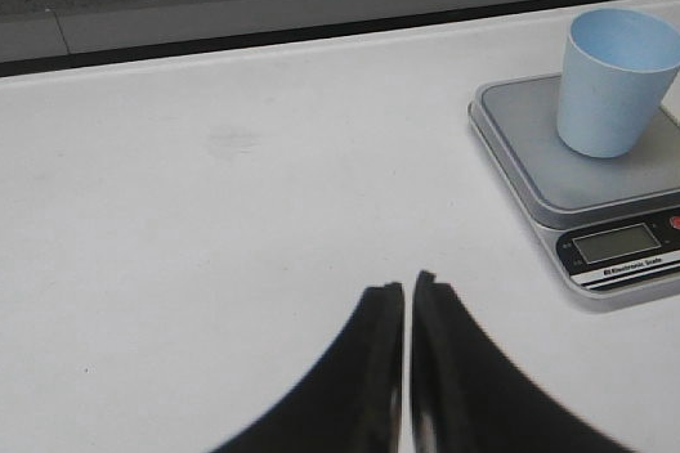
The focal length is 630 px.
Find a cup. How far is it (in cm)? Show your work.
Position in the image: (625, 57)
Edge pixels: (604, 157), (633, 11)
Apparent size = sqrt((633 - 604)^2 + (157 - 11)^2) = 149 px
Physical size: about 10.1 cm
Distance = focal length * physical size / apparent size = 630 * 10.1 / 149 = 42.7 cm
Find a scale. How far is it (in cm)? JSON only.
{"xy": [644, 218], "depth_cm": 43.1}
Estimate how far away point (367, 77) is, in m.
0.569
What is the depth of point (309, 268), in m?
0.415
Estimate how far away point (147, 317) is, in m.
0.383
